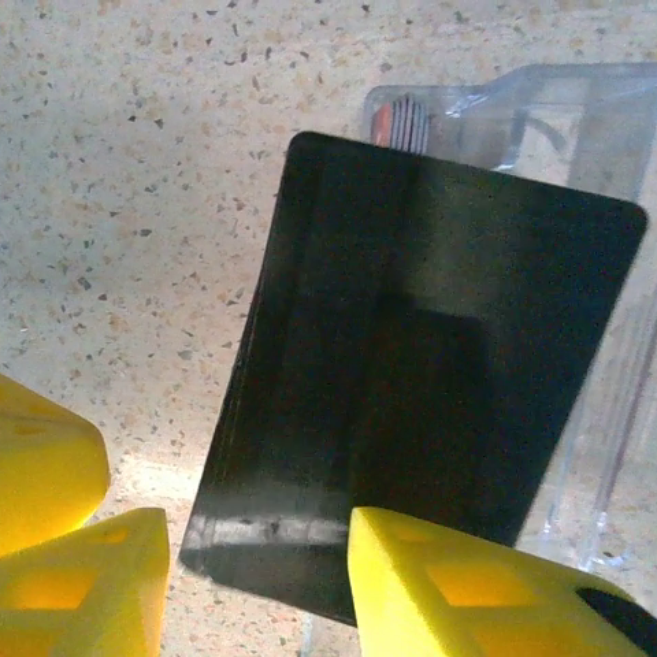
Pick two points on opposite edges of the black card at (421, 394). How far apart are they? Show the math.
True size: about 5.5 cm
Edges: (242, 346), (560, 432)
Size in the image = sqrt((560 - 242)^2 + (432 - 346)^2) = 329 px
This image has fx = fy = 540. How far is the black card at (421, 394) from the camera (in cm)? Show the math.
Distance from the camera = focal length * true size / size in the image = 540 * 5.5 / 329 = 9.0 cm
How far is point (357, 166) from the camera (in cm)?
8.6
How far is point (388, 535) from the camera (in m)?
0.08
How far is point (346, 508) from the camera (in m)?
0.10
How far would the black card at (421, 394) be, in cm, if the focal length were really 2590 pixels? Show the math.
Distance from the camera = focal length * true size / size in the image = 2590 * 5.5 / 329 = 43.3 cm
